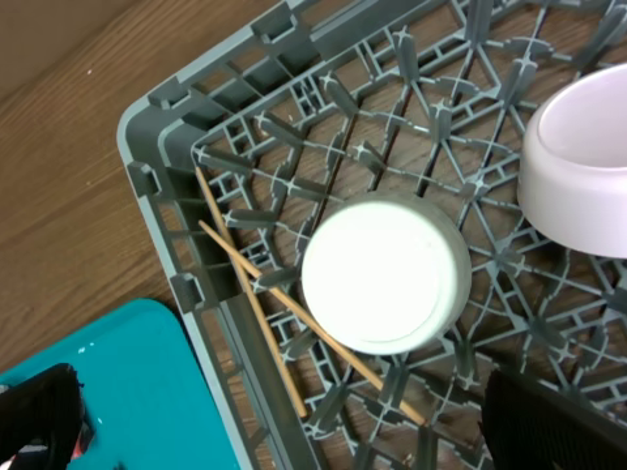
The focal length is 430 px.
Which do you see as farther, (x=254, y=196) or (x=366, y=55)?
(x=254, y=196)

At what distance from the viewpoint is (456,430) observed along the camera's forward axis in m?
0.341

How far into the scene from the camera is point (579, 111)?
24.1 centimetres

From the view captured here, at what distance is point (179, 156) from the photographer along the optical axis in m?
0.377

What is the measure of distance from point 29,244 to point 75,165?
11.8 centimetres

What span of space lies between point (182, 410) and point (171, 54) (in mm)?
363

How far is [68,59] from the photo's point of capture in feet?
1.518

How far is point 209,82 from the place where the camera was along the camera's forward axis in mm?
320

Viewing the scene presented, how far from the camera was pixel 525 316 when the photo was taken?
321mm

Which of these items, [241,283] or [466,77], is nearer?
[466,77]

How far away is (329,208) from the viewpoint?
372 millimetres

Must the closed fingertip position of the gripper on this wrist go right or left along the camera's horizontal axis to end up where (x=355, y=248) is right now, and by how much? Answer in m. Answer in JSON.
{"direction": "right", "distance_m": 0.033}

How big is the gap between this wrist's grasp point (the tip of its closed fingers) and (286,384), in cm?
28.7

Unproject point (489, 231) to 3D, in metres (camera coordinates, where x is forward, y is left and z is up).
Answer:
(0.326, -0.130, 0.002)

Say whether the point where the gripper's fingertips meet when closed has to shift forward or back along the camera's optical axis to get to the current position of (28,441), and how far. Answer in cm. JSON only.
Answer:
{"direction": "back", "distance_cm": 2.2}

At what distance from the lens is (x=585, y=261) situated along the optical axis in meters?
0.310

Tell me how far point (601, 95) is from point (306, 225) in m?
0.222

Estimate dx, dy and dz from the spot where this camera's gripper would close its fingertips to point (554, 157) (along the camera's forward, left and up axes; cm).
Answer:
(14.2, -13.6, 7.6)

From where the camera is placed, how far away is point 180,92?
1.046ft

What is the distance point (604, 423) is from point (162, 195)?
1.042 ft

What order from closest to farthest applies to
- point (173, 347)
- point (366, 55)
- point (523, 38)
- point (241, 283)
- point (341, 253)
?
point (341, 253)
point (523, 38)
point (366, 55)
point (241, 283)
point (173, 347)

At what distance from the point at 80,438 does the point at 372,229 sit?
1.303ft

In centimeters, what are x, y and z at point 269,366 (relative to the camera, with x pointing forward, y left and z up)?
(36.1, 3.8, -11.2)

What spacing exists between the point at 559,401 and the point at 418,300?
18.4 cm

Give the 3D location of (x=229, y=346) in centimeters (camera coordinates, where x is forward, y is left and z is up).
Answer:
(32.7, 6.6, -8.7)

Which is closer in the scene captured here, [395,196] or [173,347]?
[395,196]

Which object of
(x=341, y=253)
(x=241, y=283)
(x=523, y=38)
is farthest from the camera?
(x=241, y=283)
